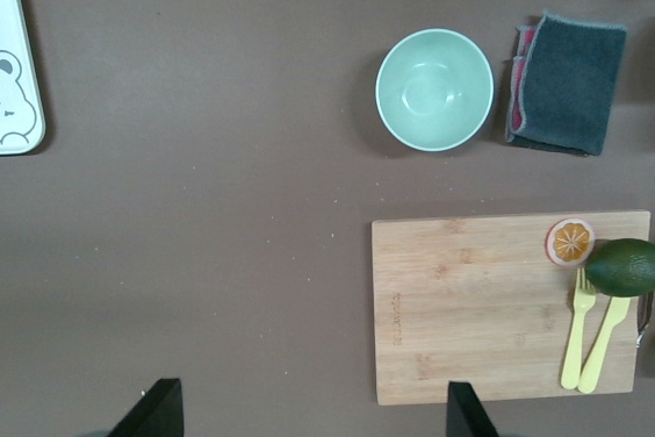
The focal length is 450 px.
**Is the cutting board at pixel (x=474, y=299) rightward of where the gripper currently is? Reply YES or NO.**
YES

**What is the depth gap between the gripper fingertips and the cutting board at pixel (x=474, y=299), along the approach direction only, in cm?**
37.3 cm

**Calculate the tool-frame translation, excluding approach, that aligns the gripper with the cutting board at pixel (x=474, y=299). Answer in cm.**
16.6 cm to the right / 6.9 cm down

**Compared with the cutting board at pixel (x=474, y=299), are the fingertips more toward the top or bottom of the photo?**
bottom

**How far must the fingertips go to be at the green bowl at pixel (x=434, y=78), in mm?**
408 mm

